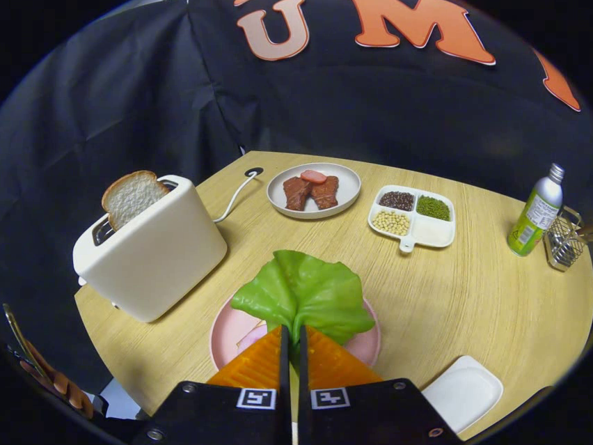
Q: Please compute the straight-line distance between the spot at <119, 310> and the round wooden worktop at <470, 310>.
A: 61.9 cm
Q: For this image, determine the depth of the spot at <311, 184>.
A: 50.4 cm
Q: What's the range from the camera to the pale round plate at <283, 191>?
A: 53.2 cm
Q: Say whether the leafy greens at <303, 294> is located less than 7 cm from the camera that shot this.
A: Nope
Q: does the white divided dish at <435, 233> sit further than 10 cm away from the lens
A: Yep
Q: Tell me the distance from the camera to the cream toaster at <153, 251>.
A: 26.4 cm
Q: What's the as-the-crow-flies distance from the cream toaster at <153, 251> to the pale round plate at <283, 191>?
A: 33.8 cm
